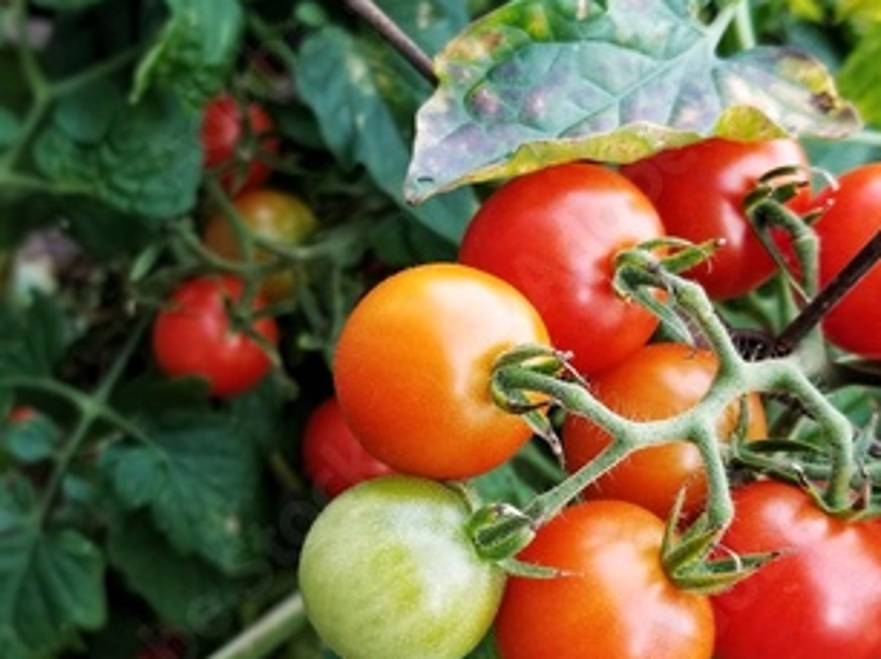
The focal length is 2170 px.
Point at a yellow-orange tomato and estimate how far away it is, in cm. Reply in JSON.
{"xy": [649, 404], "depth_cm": 29.7}
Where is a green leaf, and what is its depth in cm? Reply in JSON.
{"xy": [611, 67], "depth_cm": 31.0}
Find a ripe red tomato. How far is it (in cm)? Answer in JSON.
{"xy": [603, 623], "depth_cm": 28.5}
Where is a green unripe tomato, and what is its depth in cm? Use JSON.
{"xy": [398, 576], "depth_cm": 27.7}
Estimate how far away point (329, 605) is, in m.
0.282
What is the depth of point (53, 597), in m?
0.414
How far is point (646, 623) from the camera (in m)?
0.286
